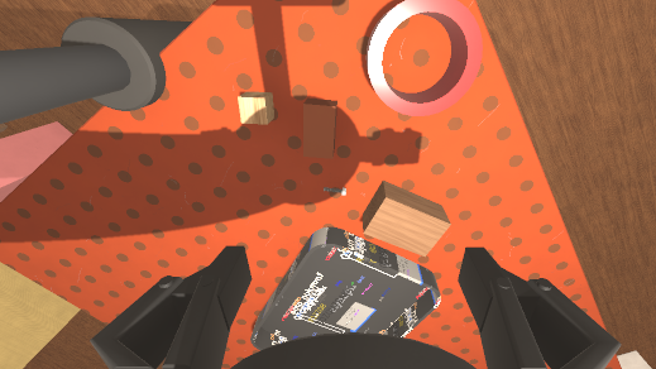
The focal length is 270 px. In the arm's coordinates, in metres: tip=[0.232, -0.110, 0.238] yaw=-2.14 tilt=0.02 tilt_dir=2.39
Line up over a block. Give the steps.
Block: pixel (319, 128)
Going straight down, the gripper lands at: (356, 121)
Offset right in the picture ~ -0.040 m
Offset up in the picture ~ 0.001 m
Picture right, in the arm's axes = (cos(yaw), sin(yaw)) = (cos(-2.14), sin(-2.14)) = (-0.539, -0.842)
Picture up, in the arm's axes = (-sin(yaw), cos(yaw)) = (0.842, -0.539)
Move = offset right * picture right + offset up * picture up = -0.040 * (-0.539, -0.842) + 0.001 * (0.842, -0.539) = (0.022, 0.033) m
Target = tip + move = (0.232, -0.110) + (0.022, 0.033) = (0.254, -0.077) m
Length of the move = sqrt(0.022**2 + 0.033**2) = 0.040 m
Already lined up (within 0.02 m)? 0.040 >= 0.02, so no
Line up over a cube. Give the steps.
Cube: pixel (255, 108)
Going straight down, the gripper lands at: (356, 121)
Offset right in the picture ~ -0.104 m
Offset up in the picture ~ 0.023 m
Picture right, in the arm's axes = (cos(yaw), sin(yaw)) = (cos(-2.14), sin(-2.14)) = (-0.539, -0.842)
Picture up, in the arm's axes = (-sin(yaw), cos(yaw)) = (0.842, -0.539)
Move = offset right * picture right + offset up * picture up = -0.104 * (-0.539, -0.842) + 0.023 * (0.842, -0.539) = (0.075, 0.075) m
Target = tip + move = (0.232, -0.110) + (0.075, 0.075) = (0.307, -0.035) m
Length of the move = sqrt(0.075**2 + 0.075**2) = 0.106 m
Already lined up (within 0.02 m)? 0.106 >= 0.02, so no
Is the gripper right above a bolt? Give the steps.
Bolt: pixel (335, 190)
Going straight down, the gripper lands at: (356, 121)
Offset right in the picture ~ -0.026 m
Offset up in the picture ~ -0.090 m
Picture right, in the arm's axes = (cos(yaw), sin(yaw)) = (cos(-2.14), sin(-2.14)) = (-0.539, -0.842)
Picture up, in the arm's axes = (-sin(yaw), cos(yaw)) = (0.842, -0.539)
Move = offset right * picture right + offset up * picture up = -0.026 * (-0.539, -0.842) + (-0.090) * (0.842, -0.539) = (-0.062, 0.070) m
Target = tip + move = (0.232, -0.110) + (-0.062, 0.070) = (0.170, -0.040) m
Length of the move = sqrt((-0.062)**2 + 0.070**2) = 0.094 m
Lined up (within 0.02 m)? 0.094 >= 0.02, so no
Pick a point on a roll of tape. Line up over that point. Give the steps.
Roll of tape: pixel (458, 63)
Going straight down, the gripper lands at: (356, 121)
Offset right in the picture ~ 0.099 m
Offset up in the picture ~ 0.066 m
Picture right, in the arm's axes = (cos(yaw), sin(yaw)) = (cos(-2.14), sin(-2.14)) = (-0.539, -0.842)
Picture up, in the arm's axes = (-sin(yaw), cos(yaw)) = (0.842, -0.539)
Move = offset right * picture right + offset up * picture up = 0.099 * (-0.539, -0.842) + 0.066 * (0.842, -0.539) = (0.002, -0.119) m
Target = tip + move = (0.232, -0.110) + (0.002, -0.119) = (0.234, -0.229) m
Length of the move = sqrt(0.002**2 + (-0.119)**2) = 0.119 m
Already lined up (within 0.02 m)? 0.119 >= 0.02, so no
